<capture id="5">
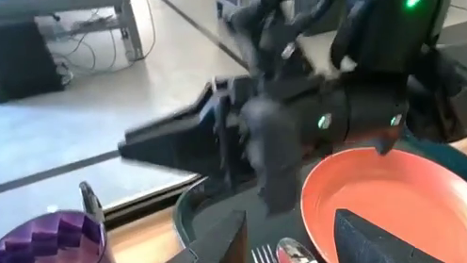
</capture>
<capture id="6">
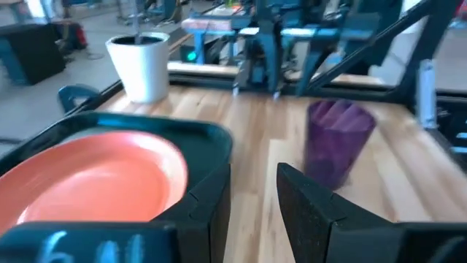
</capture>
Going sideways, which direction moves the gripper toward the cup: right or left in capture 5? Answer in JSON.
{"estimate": "left"}
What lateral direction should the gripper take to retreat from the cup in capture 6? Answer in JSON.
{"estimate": "left"}
